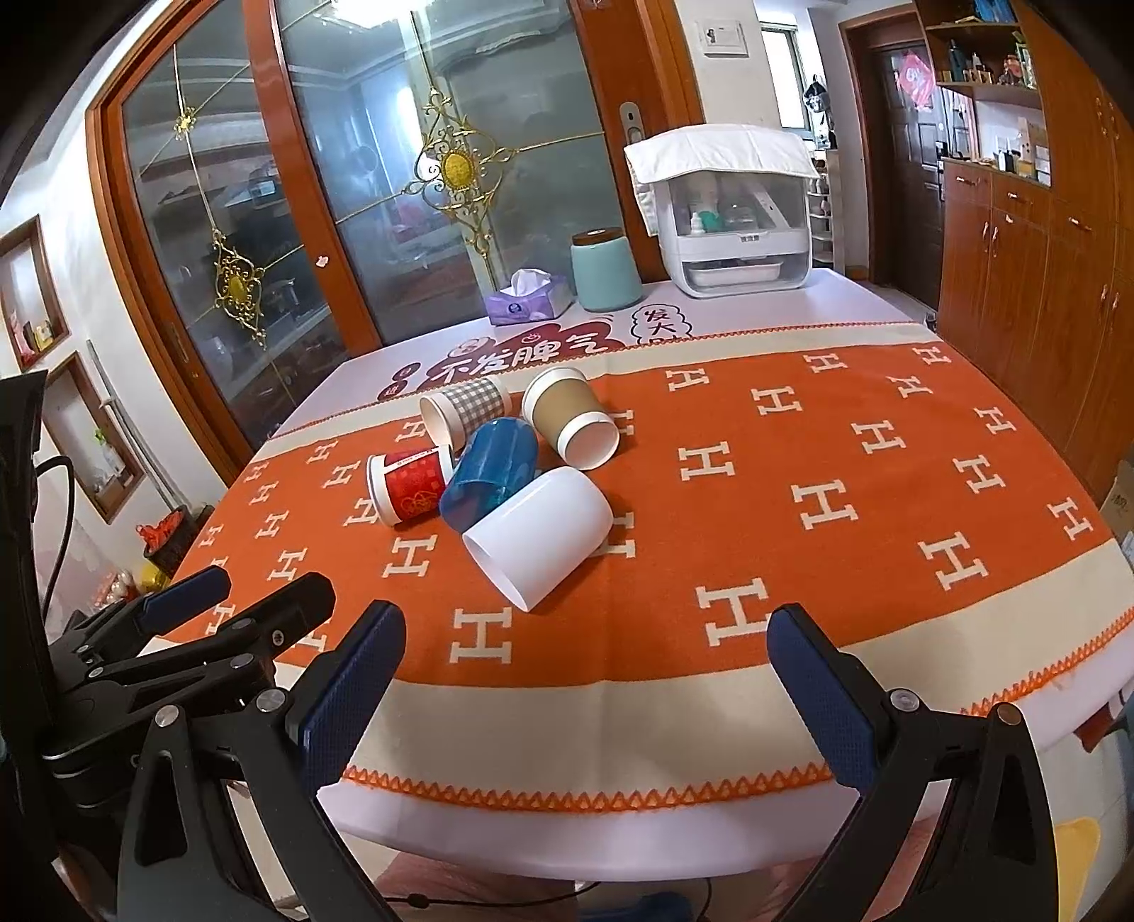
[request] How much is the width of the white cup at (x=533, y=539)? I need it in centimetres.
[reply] 6.9 centimetres
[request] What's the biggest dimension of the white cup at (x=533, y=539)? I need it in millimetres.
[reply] 110 millimetres
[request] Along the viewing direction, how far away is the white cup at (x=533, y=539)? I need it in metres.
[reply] 0.296 metres
